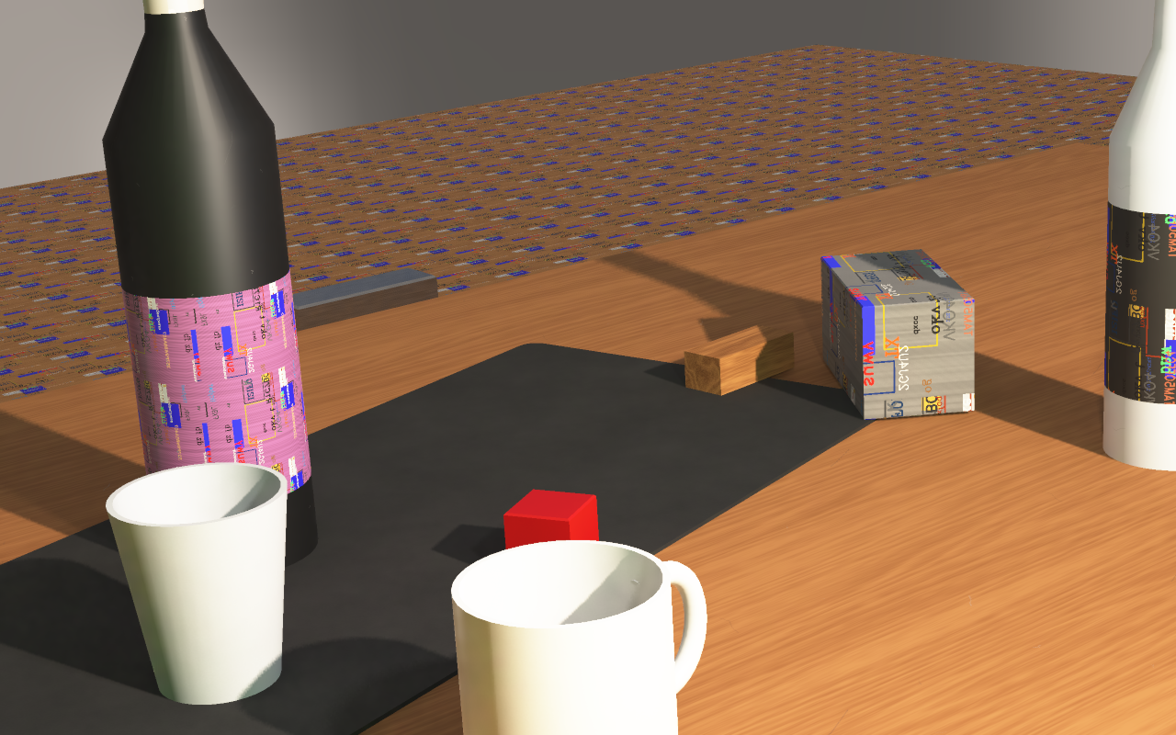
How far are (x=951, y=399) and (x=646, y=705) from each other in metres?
0.512

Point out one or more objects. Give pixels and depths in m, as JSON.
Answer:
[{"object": "box", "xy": [898, 333], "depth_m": 1.205}, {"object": "bottle", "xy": [207, 264], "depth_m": 0.984}]

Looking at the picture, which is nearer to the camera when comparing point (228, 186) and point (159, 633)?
point (159, 633)

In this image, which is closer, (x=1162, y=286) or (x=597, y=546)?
(x=597, y=546)

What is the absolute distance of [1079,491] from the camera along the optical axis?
42.85 inches

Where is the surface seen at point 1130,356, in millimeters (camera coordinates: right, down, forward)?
(309, -6, 1106)

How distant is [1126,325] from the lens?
1103 millimetres

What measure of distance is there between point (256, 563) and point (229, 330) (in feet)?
0.541

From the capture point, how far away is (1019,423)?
1205 millimetres

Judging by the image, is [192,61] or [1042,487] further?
[1042,487]

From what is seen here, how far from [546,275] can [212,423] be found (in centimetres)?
65.3

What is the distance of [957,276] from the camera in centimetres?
155.1

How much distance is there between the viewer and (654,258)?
1.665m

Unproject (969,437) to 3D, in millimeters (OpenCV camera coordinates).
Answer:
(233, 43, 1185)

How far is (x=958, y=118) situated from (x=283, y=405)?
483.3 centimetres

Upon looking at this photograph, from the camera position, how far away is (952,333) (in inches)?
47.53

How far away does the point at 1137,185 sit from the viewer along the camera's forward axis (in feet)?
3.529

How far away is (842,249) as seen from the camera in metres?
1.657
